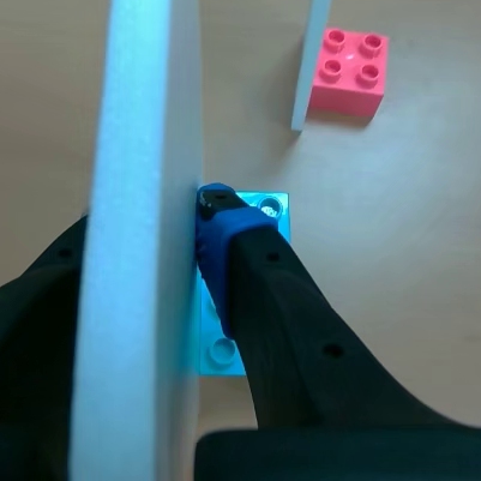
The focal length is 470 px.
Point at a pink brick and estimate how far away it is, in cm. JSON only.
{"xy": [349, 76], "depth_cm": 21.1}
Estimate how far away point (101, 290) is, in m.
0.062
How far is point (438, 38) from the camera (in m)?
0.243
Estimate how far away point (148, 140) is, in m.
0.067
